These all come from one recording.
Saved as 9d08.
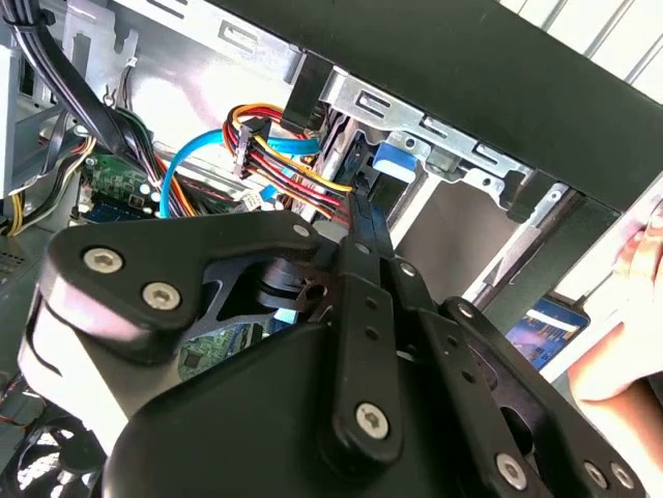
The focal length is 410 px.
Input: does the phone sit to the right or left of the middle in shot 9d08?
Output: right
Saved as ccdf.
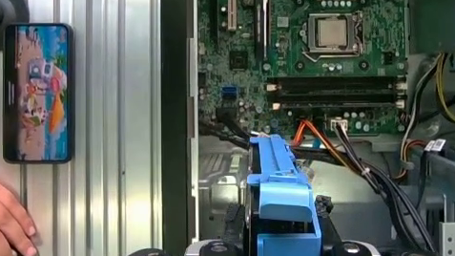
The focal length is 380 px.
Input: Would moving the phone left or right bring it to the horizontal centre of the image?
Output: right
